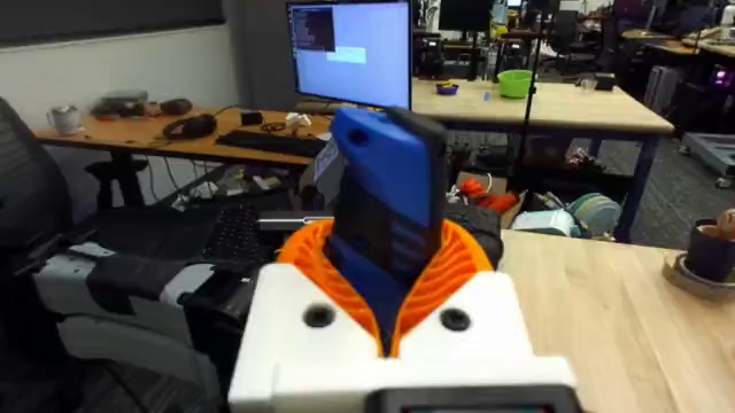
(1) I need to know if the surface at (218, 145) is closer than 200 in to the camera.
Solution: Yep.
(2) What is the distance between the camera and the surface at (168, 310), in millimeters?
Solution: 372 mm.
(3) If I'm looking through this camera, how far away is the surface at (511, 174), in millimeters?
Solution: 2183 mm.
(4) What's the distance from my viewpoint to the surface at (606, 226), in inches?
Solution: 40.9 in.
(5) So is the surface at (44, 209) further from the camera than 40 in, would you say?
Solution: Yep.
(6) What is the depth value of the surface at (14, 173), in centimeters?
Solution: 145.5 cm.
